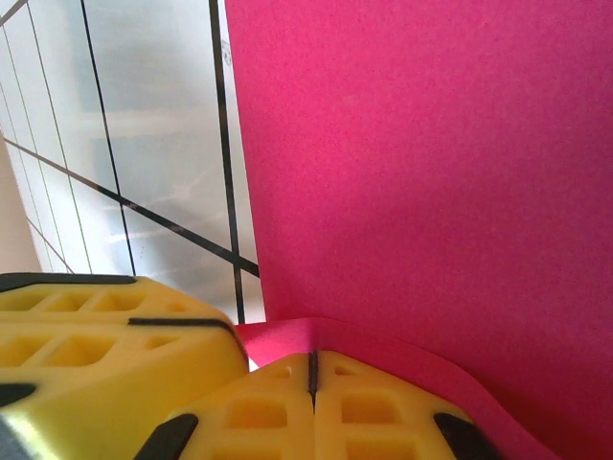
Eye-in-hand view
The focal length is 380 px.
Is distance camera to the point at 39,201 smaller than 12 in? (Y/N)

N

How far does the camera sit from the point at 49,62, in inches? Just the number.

8.4

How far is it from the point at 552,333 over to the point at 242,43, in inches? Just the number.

3.2

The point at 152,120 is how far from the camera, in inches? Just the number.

5.2

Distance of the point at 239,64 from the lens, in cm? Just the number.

8.8

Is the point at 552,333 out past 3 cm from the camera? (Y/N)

Y

